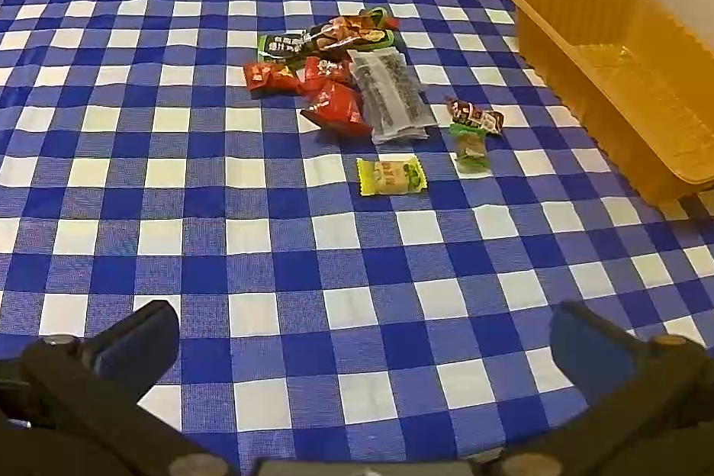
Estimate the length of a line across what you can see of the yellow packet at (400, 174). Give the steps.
Real span ≈ 4.6 cm
Opposite edges: (359, 177), (424, 173)
Span in pixels = sqrt((424 - 359)^2 + (177 - 173)^2) = 65 px
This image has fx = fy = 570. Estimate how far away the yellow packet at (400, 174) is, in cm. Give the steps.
Depth = focal length * real span / span in pixels = 570 * 4.6 / 65 = 40.3 cm
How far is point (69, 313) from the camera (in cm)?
28.1
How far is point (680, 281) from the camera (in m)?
0.360
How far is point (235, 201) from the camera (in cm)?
36.2
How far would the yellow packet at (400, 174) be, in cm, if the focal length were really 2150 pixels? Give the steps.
Depth = focal length * real span / span in pixels = 2150 * 4.6 / 65 = 152.2 cm
